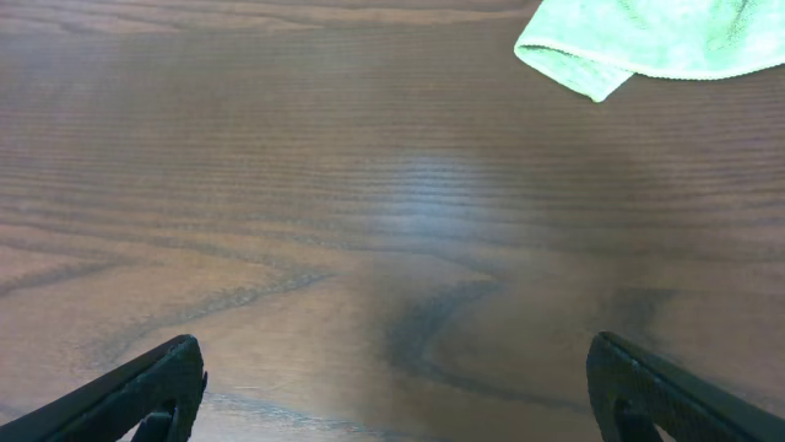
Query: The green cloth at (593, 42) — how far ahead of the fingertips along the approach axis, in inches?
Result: 7.6 in.
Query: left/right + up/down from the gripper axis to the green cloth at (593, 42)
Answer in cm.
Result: Right 12.3 cm; up 6.9 cm.
